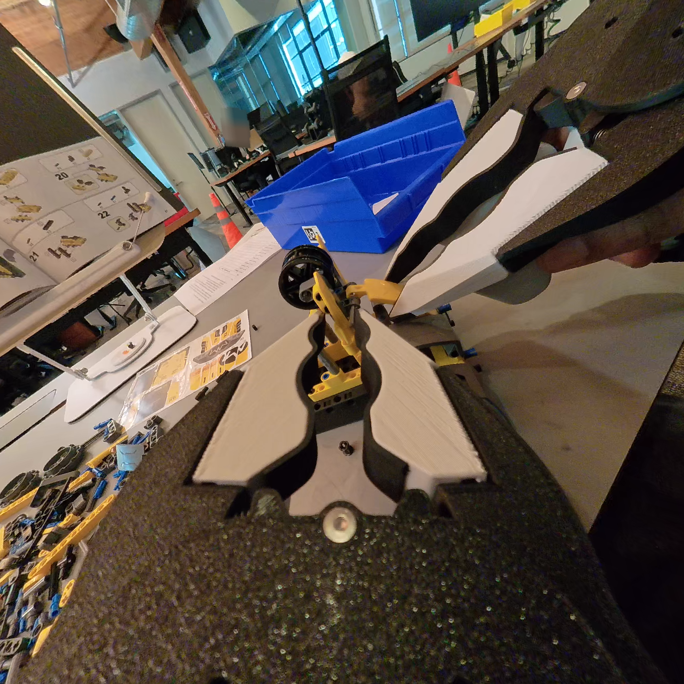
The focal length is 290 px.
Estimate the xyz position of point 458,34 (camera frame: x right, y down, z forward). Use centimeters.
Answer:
(183.4, -483.0, 451.1)

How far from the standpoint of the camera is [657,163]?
0.08 meters

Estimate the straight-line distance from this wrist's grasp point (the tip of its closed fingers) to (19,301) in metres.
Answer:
0.40

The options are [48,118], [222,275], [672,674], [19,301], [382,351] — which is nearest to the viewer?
[382,351]

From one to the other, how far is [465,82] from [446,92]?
275.7cm

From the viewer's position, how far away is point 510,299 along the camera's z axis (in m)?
0.15

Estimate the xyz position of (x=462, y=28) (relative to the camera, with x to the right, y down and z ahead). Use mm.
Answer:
(1869, -4862, 4448)

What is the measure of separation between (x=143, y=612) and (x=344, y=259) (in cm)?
40.5

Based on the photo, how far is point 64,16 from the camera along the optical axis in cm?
412.1

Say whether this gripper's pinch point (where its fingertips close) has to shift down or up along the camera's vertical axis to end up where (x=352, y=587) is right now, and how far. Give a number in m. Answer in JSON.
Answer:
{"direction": "down", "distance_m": 0.052}

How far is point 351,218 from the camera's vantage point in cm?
35.3

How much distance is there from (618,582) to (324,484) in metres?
0.17

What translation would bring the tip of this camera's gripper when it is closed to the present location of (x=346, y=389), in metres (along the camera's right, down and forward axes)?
(0.003, 0.045, 0.032)

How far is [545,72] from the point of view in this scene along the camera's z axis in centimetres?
12.0

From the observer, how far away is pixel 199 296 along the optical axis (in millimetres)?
560

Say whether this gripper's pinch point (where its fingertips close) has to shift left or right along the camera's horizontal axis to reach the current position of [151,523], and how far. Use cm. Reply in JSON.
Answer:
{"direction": "left", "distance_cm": 3.7}

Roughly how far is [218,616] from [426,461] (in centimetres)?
4.7

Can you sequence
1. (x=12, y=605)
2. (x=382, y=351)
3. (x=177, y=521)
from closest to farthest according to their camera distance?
1. (x=177, y=521)
2. (x=382, y=351)
3. (x=12, y=605)

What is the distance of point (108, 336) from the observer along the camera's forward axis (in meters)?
3.37

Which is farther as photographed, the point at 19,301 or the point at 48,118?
the point at 48,118

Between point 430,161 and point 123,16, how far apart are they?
6039 mm

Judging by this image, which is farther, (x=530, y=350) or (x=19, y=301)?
(x=19, y=301)

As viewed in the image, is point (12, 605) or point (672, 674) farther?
point (12, 605)

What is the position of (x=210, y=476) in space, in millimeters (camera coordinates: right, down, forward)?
(-29, 30, 64)

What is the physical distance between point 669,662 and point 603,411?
0.392 feet

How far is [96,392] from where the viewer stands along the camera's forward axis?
43.5 cm

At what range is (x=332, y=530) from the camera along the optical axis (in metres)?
0.05
